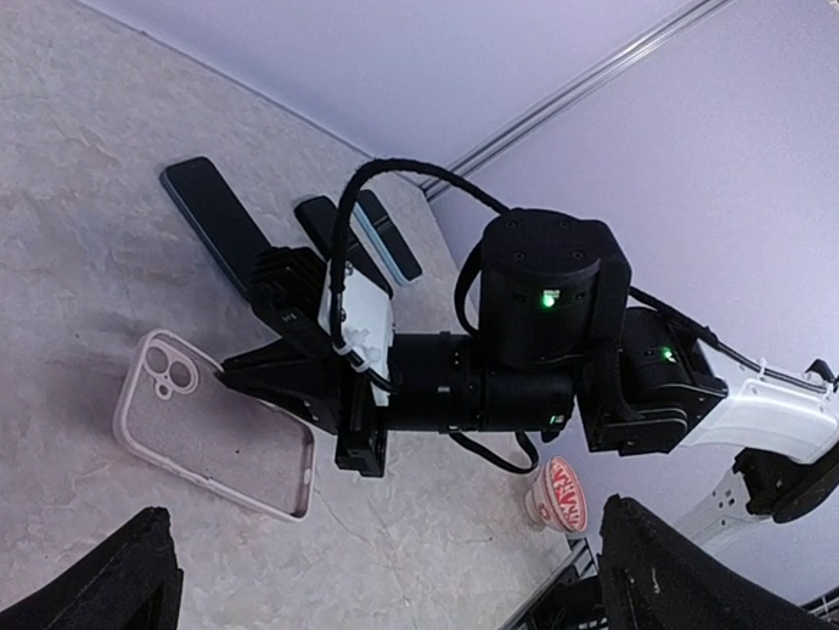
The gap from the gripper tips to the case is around 22.2 cm.
